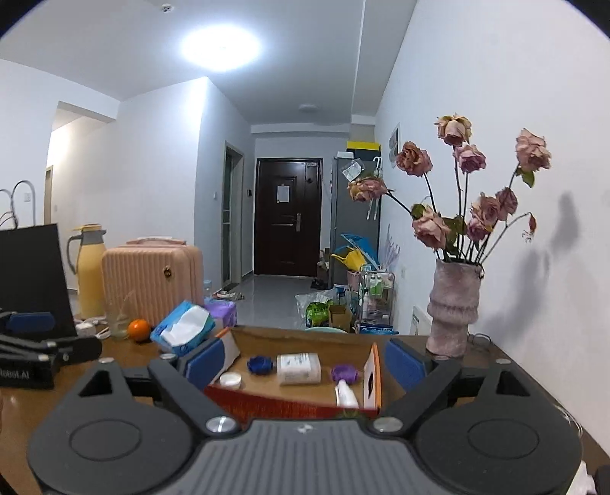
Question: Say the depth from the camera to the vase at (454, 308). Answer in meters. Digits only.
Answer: 0.60

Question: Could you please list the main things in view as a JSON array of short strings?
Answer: ["vase", "dried-looking pink flowers", "open box", "white bottle", "blue cap-like item", "purple item", "orange fruit", "blue and white tissue pack", "pink case", "yellow jug", "dark door", "ceiling light", "robot gripper"]

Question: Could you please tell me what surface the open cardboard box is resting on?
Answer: A brown tabletop

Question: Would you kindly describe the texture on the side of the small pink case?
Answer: Vertical ridges

